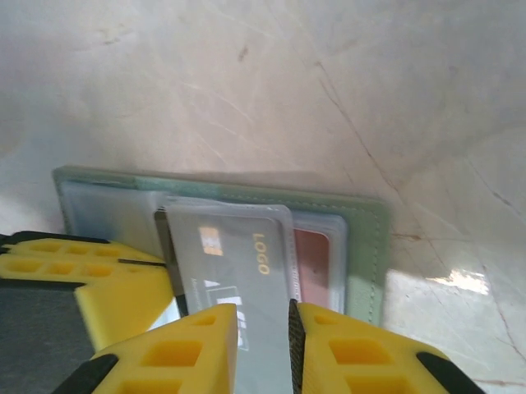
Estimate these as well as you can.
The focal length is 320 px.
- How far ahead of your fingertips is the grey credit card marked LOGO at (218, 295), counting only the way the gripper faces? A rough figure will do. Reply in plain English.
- Only counting the approach direction, the grey credit card marked LOGO at (218, 295) is forward of the fingertip plane by 28 millimetres.
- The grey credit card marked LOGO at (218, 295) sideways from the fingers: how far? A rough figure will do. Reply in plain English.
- Compared with the fingertips, the grey credit card marked LOGO at (218, 295) sits off to the side by 18 millimetres to the left.
